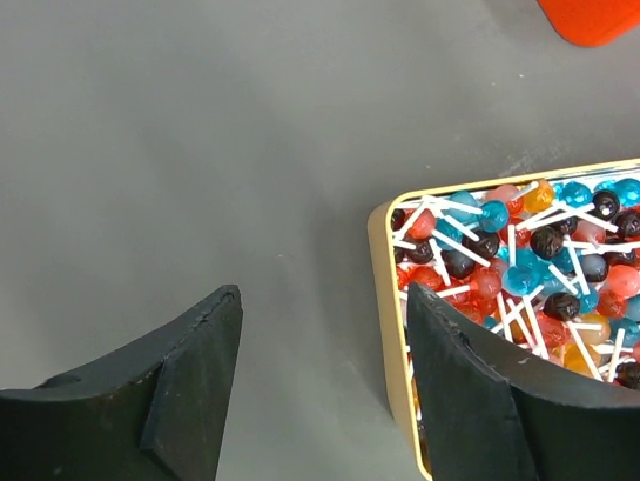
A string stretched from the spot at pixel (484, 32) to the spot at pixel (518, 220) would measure 0.096 m.
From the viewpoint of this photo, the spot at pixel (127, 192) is 0.220 m away.
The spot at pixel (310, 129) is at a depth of 0.223 m.
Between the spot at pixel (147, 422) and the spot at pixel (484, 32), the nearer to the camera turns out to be the spot at pixel (147, 422).
